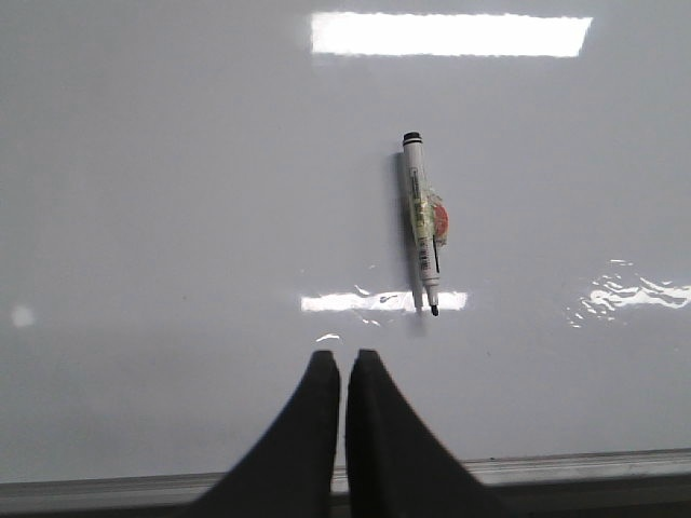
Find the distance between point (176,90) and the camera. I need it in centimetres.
40.3 cm
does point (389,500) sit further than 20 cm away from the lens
No
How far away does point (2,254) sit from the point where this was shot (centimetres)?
36.7 cm
